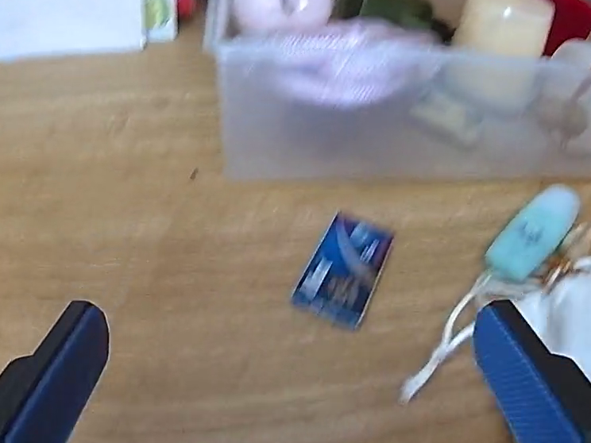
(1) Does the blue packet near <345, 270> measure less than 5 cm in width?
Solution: Yes.
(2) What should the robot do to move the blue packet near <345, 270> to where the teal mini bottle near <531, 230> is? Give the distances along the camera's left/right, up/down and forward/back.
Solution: Right 8.7 cm; up 1.2 cm; forward 1.4 cm.
